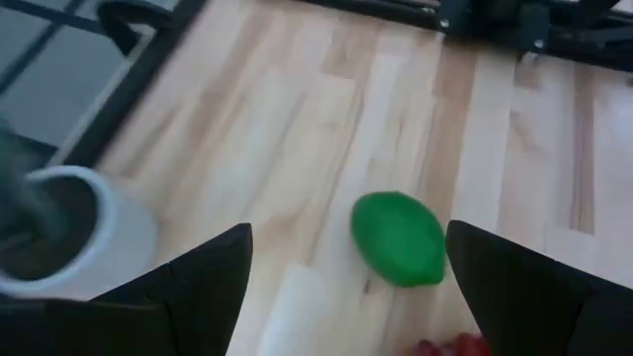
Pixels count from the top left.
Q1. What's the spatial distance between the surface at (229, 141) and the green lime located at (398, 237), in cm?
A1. About 20.4 cm.

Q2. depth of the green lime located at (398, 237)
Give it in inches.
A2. Somewhere near 9.4 in.

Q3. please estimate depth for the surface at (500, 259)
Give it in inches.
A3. Somewhere near 3.1 in.

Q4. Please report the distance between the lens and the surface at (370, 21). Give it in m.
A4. It's roughly 0.410 m from the lens.

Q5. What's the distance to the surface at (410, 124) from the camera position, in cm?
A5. Depth: 34.8 cm.

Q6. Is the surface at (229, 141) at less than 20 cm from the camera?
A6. no

